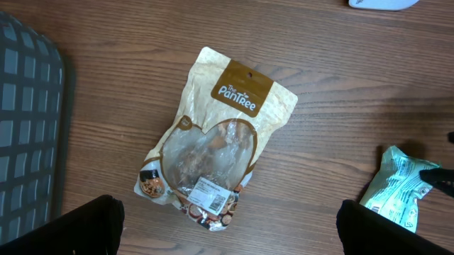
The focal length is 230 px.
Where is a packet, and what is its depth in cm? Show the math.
Location: (237, 105)
Opposite edges: (180, 210), (252, 70)
Span in pixels = √((252 − 180)² + (210 − 70)²) = 157 px
Actual span ≈ 21.7 cm
Depth = focal length × actual span / span in pixels = 230 × 21.7 / 157 = 31.8 cm
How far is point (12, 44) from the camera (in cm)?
21.9
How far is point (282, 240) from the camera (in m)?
0.341
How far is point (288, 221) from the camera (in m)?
0.340
